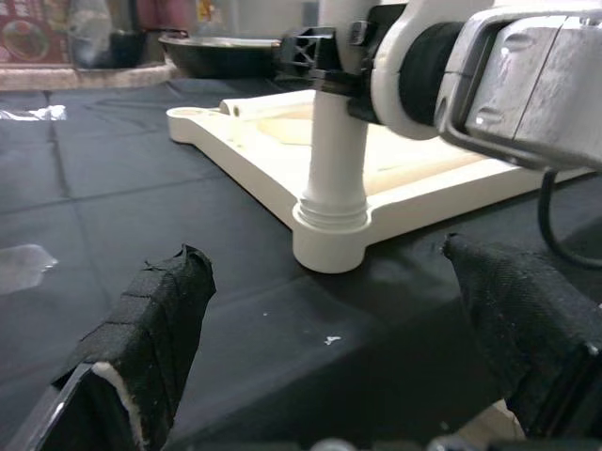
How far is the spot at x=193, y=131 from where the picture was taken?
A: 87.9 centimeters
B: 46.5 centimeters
B
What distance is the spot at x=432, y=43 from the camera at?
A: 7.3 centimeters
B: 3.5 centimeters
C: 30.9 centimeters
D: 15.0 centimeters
D
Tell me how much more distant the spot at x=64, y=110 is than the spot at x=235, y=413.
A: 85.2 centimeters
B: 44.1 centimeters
B
